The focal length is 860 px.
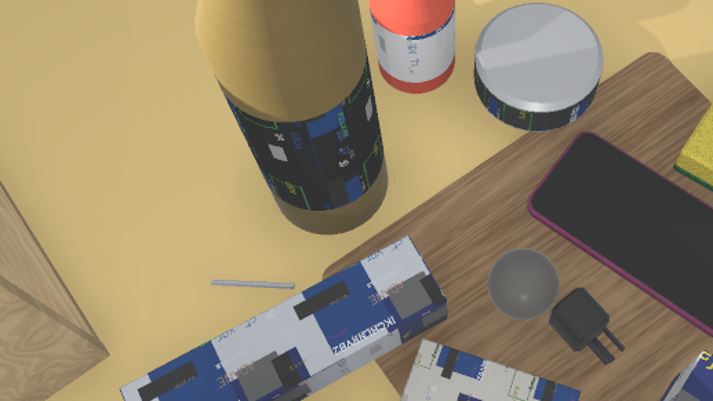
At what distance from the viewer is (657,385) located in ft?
1.62

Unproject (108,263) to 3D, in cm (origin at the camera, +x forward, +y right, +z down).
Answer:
(56.7, -15.6, 4.0)

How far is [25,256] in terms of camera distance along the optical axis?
1.849ft

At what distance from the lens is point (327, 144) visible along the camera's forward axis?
1.471ft

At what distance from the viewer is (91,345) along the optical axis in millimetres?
517

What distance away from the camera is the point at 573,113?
55.3cm

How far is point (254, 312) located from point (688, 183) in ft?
0.95

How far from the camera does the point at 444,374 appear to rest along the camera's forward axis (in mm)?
491

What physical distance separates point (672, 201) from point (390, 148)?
0.615 ft

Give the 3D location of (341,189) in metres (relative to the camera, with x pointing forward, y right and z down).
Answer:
(0.501, -0.008, -0.006)

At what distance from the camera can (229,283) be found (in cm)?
54.9

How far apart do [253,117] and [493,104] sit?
0.20 metres

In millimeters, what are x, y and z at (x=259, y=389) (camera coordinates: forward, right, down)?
(482, -52, 104)

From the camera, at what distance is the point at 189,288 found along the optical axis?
0.55m

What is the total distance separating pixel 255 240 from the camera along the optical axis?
0.56m
